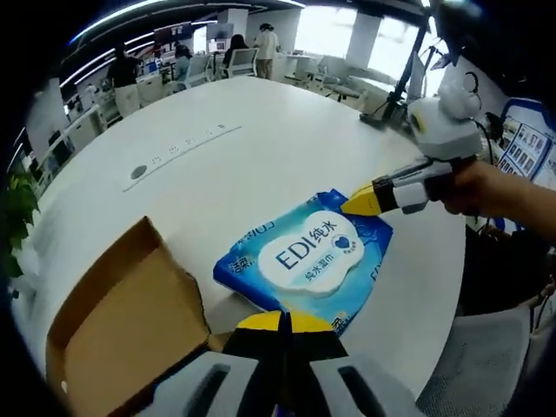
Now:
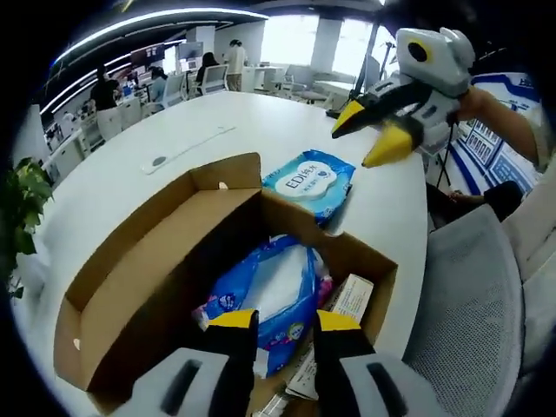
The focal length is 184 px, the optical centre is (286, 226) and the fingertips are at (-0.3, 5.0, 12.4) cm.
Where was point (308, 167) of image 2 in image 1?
[322, 224]
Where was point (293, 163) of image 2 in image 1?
[298, 213]
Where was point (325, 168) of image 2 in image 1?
[348, 229]
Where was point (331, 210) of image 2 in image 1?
[345, 319]
